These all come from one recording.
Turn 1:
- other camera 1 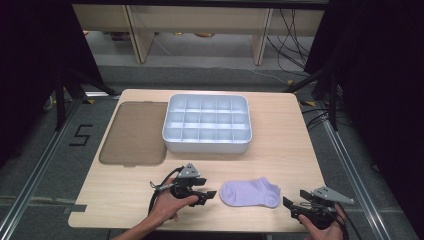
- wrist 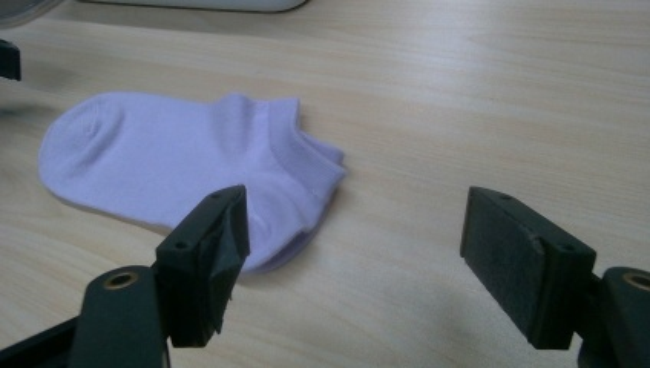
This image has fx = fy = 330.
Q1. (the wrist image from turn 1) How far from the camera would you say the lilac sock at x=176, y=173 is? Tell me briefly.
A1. 17.4 cm or so.

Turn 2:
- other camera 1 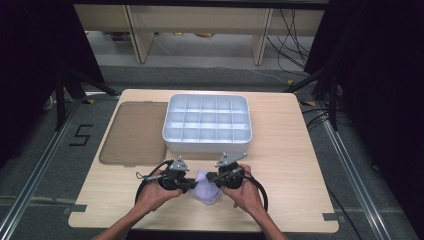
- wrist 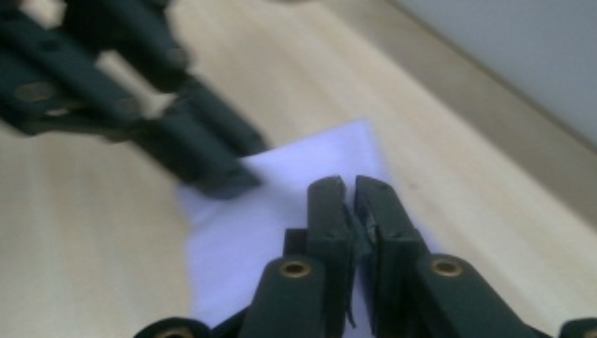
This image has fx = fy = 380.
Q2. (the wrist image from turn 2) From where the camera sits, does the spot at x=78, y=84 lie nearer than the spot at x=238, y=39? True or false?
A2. True.

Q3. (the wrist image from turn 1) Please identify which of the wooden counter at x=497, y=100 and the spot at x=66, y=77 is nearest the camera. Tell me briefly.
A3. Should be the wooden counter at x=497, y=100.

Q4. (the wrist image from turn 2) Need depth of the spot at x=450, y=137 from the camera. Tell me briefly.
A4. The spot at x=450, y=137 sits about 17.3 cm away.

